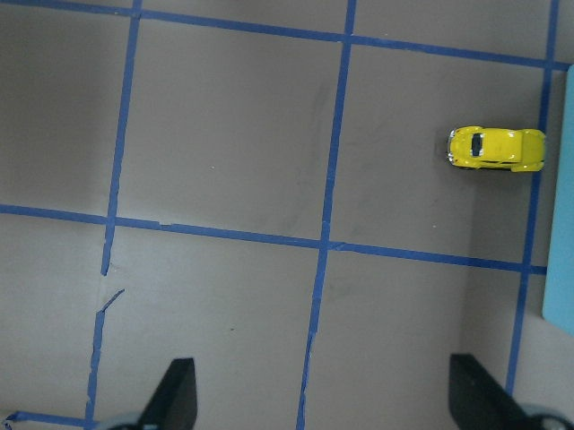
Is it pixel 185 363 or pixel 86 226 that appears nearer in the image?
pixel 185 363

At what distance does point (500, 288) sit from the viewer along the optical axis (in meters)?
0.489

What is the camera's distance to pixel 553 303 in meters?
0.466

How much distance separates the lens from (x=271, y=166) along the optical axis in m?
0.482

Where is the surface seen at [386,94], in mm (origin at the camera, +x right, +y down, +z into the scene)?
(112, -140, 483)

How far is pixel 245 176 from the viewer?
0.482 meters

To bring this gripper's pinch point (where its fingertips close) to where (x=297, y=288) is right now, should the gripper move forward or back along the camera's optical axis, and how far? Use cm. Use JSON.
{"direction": "forward", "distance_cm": 32.5}

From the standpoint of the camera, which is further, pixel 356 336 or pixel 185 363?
pixel 356 336

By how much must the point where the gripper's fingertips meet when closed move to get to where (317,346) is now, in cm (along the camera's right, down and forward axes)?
(2.2, 9.6, 32.7)

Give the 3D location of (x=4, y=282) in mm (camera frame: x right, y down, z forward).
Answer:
(-330, 78, 481)

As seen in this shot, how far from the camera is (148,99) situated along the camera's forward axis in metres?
0.479

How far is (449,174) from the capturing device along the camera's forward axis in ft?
1.597

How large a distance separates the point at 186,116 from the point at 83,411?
364mm

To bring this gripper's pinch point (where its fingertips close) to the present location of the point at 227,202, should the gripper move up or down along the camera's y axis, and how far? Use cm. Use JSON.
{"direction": "up", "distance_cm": 7.3}

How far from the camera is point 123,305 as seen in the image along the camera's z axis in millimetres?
483

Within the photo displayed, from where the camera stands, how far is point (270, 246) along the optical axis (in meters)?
0.484

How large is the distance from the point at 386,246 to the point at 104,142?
1.137ft

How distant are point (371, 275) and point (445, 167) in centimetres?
15.2

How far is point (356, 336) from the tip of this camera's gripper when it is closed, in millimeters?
345

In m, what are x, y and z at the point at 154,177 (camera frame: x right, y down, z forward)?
(-0.154, -0.043, 0.481)

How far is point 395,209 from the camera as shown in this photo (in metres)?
0.485

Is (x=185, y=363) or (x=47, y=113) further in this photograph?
(x=47, y=113)

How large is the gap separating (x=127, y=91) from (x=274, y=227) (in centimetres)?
22.9

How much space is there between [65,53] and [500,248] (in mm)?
552

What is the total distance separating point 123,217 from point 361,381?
0.337 meters
